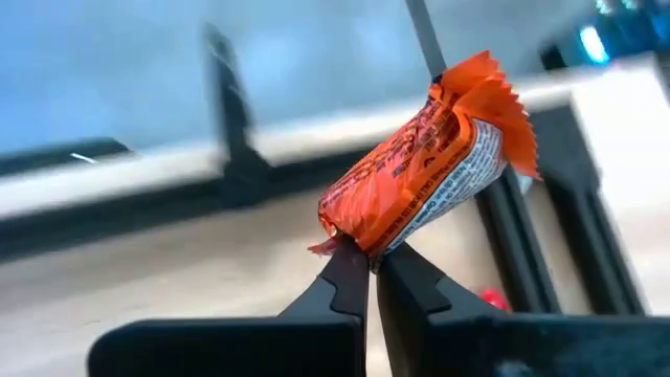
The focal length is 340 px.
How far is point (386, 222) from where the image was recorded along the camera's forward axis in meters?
0.081

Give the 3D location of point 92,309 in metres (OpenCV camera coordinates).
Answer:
(-0.134, 0.064, 0.181)

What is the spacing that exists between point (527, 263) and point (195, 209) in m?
0.203

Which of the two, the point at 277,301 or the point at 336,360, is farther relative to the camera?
the point at 277,301

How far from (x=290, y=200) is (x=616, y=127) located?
24.4cm

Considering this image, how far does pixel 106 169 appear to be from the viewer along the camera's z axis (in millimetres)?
194

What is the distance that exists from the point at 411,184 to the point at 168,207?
163mm

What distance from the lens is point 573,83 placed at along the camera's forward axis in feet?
0.840

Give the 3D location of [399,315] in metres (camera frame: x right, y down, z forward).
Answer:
(0.013, 0.028, 0.074)

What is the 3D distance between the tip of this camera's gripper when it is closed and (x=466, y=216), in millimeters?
136

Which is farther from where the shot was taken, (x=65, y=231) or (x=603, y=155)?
(x=603, y=155)

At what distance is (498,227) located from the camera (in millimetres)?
214

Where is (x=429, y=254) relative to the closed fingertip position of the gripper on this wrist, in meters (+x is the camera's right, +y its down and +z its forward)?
(0.045, 0.023, 0.107)

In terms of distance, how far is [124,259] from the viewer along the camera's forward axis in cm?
18.9

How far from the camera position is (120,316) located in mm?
182

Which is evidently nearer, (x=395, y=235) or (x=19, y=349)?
(x=395, y=235)

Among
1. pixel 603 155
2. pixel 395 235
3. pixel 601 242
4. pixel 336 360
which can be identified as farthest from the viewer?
pixel 603 155

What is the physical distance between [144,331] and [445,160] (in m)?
0.063

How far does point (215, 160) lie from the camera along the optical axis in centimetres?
20.0

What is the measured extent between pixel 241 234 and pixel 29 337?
11.6 cm

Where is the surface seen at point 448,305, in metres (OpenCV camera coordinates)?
(0.020, 0.021, 0.063)

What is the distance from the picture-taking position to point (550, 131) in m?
0.224

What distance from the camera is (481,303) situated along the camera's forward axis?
64 mm

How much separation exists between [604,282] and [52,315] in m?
0.321

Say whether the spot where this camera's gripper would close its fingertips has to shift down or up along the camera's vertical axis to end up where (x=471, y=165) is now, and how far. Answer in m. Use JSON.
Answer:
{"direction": "up", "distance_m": 0.024}

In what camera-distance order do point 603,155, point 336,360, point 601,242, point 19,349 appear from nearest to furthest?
point 336,360 < point 19,349 < point 601,242 < point 603,155

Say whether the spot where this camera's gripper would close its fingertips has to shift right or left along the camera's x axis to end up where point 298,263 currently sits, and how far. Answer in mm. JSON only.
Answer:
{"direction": "left", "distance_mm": 36}
